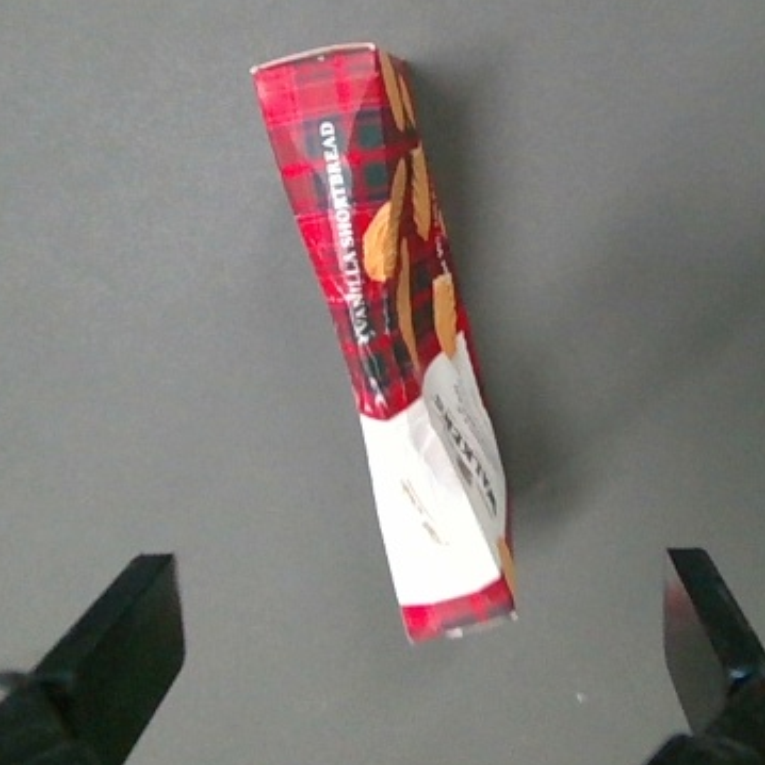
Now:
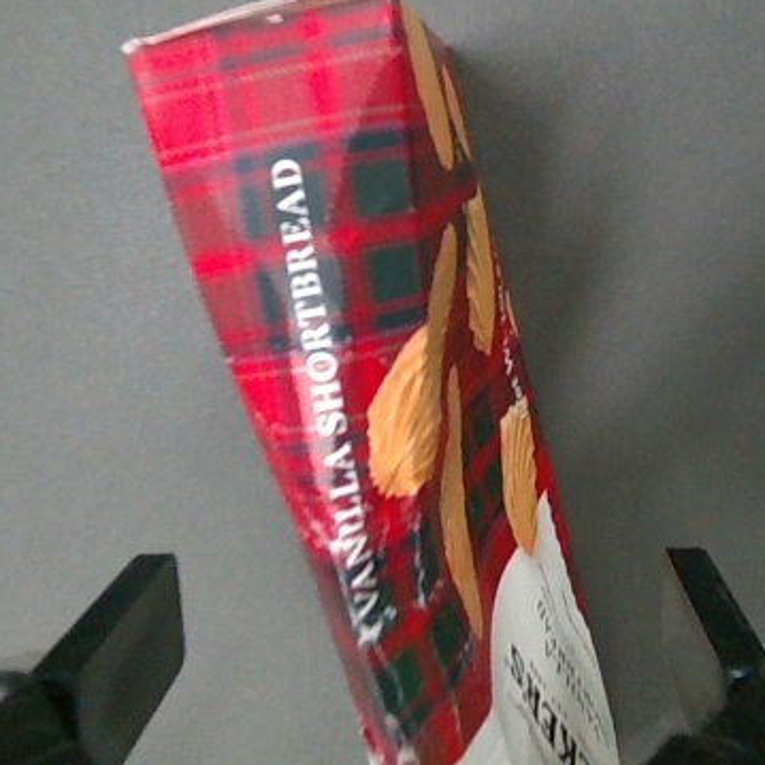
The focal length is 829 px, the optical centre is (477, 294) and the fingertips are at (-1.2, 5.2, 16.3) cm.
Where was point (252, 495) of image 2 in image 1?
[281, 337]
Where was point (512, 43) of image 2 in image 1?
[442, 58]
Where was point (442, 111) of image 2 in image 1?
[399, 102]
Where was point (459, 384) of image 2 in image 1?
[408, 249]
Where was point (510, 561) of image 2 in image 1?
[437, 357]
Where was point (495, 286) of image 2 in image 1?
[430, 203]
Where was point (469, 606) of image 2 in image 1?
[411, 350]
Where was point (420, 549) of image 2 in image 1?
[386, 308]
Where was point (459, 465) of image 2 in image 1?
[408, 290]
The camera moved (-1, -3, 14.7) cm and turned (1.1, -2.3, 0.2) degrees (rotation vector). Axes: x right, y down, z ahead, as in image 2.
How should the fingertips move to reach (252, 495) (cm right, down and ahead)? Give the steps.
In image 1: (281, 337)
Lens distortion: small
Corrected for the turn = (281, 337) rotated by (-1.1, 2.3, -0.2) degrees = (316, 353)
Shift in y = 353 - 495 = -142 px
Pixels from centre = 353 - 294 = 59 px
Depth = (focal length × move down - pixels from centre × move ahead) / shift = (829 × (-3) - 59 × 14.7) / (-142) = (-2487 - 867.3) / (-142) = -3354.3 / (-142) = 23.6 cm
Right of the camera = (x - centre x) × depth / focal length = (252 - 477) × 23.6 / 829 = -6.4 cm
Down from the camera = (y - centre y) × depth / focal length = (495 - 294) × 23.6 / 829 = 5.7 cm
From the fingertips = (right, down, depth) - fingertips = (-6.4, 5.7, 23.6) - (-1.2, 5.2, 16.3) = (-5.2, 0.5, 7.3) cm
Would the fingertips close on that exact spot? no
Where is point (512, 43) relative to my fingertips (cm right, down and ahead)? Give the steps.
In image 1: (442, 58)
Lens distortion: small
Corrected for the turn = (442, 58) rotated by (-1.1, 2.3, -0.2) degrees = (475, 75)
Shift in x = 475 - 512 = -37 px
Pixels from centre = 475 - 477 = -2 px
Depth = (focal length × move right - pixels from centre × move ahead) / shift = (829 × (-1) - (-2) × 14.7) / (-37) = (-829 - (-29.4)) / (-37) = -799.6 / (-37) = 21.6 cm
Right of the camera = (x - centre x) × depth / focal length = (512 - 477) × 21.6 / 829 = 0.9 cm
Down from the camera = (y - centre y) × depth / focal length = (43 - 294) × 21.6 / 829 = -6.5 cm
From the fingertips = (right, down, depth) - fingertips = (0.9, -6.5, 21.6) - (-1.2, 5.2, 16.3) = (2.1, -11.7, 5.3) cm
Would the fingertips close on that exact spot? no
